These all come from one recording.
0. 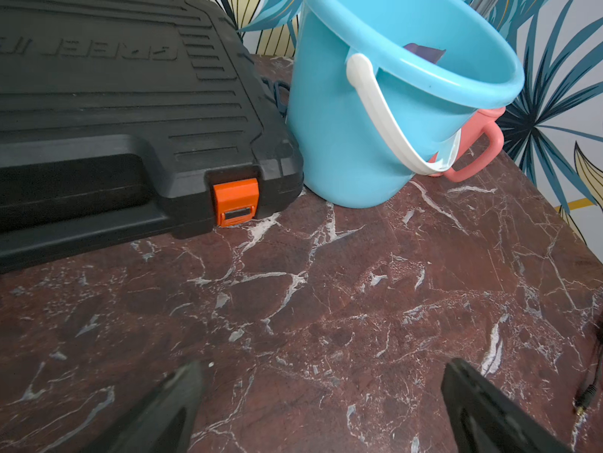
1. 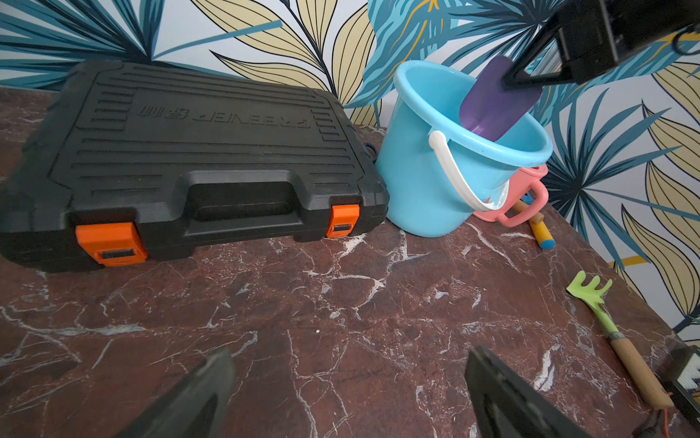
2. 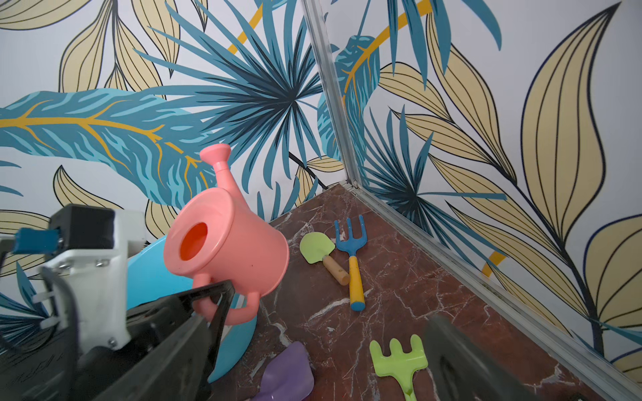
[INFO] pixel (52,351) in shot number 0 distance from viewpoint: 19 centimetres
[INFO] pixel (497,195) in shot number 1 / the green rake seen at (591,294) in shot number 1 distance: 28 centimetres
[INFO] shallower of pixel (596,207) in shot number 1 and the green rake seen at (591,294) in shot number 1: the green rake seen at (591,294) in shot number 1
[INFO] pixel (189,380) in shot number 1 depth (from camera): 7 centimetres
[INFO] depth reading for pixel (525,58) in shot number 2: 23 centimetres
